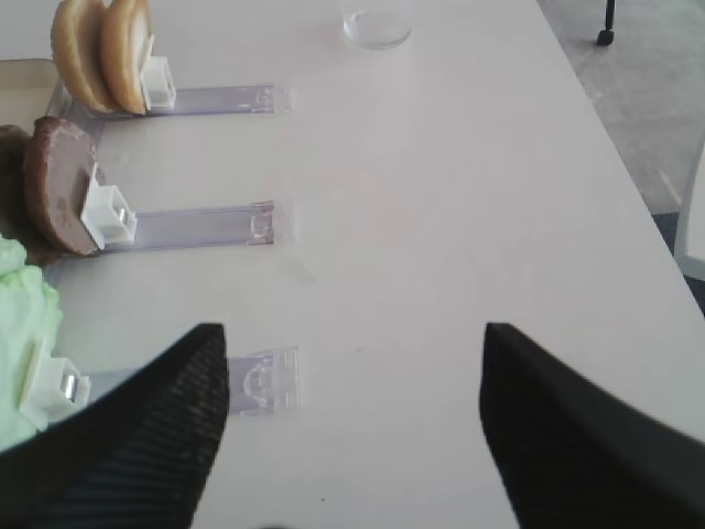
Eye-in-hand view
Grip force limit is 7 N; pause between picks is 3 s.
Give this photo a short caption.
Toy burger ingredients on a white table

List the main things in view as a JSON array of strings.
["buns", "patties", "lettuce", "clear plastic rails", "white pusher blocks", "clear round container", "white table", "black gripper fingers"]

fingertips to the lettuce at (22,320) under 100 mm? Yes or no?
No

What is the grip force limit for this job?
7 N

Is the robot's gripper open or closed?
Open

